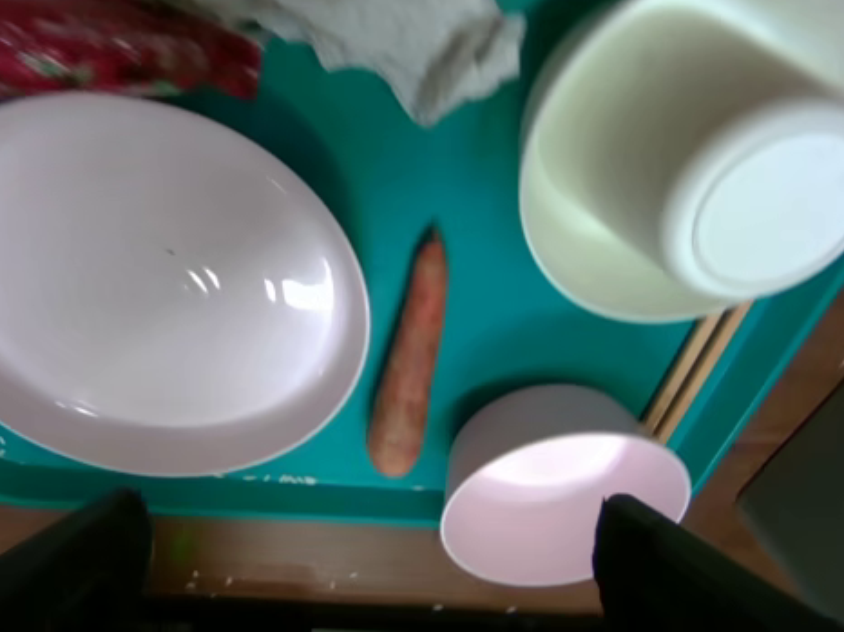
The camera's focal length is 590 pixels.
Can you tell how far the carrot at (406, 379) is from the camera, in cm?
Looks like 26.2cm.
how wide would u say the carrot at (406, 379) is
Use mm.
My estimate is 19mm.
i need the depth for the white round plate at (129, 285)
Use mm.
Its depth is about 248mm.
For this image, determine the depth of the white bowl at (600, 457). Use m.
Roughly 0.327m.
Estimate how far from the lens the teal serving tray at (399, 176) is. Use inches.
9.1in, roughly.
